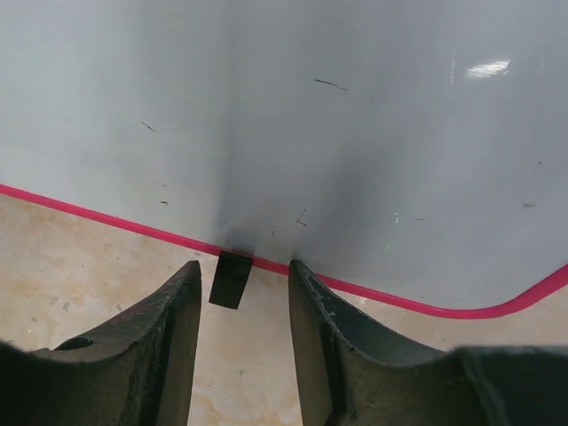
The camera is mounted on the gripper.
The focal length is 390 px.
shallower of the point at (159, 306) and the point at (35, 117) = point at (159, 306)
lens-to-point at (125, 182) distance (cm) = 13.3
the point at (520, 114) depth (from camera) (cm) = 9.0
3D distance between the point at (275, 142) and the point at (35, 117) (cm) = 7.9
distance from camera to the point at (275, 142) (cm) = 10.8
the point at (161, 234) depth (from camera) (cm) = 15.1
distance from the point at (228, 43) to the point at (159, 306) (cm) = 6.5
